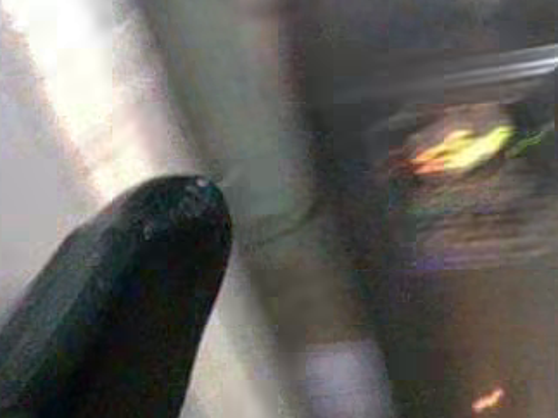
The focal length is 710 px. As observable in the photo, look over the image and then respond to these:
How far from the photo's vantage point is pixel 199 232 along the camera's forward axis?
0.308ft

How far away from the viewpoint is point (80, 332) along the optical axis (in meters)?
0.068

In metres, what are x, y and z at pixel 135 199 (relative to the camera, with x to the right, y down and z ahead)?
(-0.017, -0.001, 0.089)

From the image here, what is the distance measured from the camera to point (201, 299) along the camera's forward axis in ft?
0.337

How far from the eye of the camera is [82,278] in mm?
75

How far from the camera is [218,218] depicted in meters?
0.103

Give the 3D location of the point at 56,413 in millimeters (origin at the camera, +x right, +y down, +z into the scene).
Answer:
(-18, 17, 65)

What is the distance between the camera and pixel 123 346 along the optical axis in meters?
0.074

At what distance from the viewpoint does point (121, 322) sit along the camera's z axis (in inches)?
2.89

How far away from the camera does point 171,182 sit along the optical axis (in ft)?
0.316

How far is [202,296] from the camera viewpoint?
104 mm
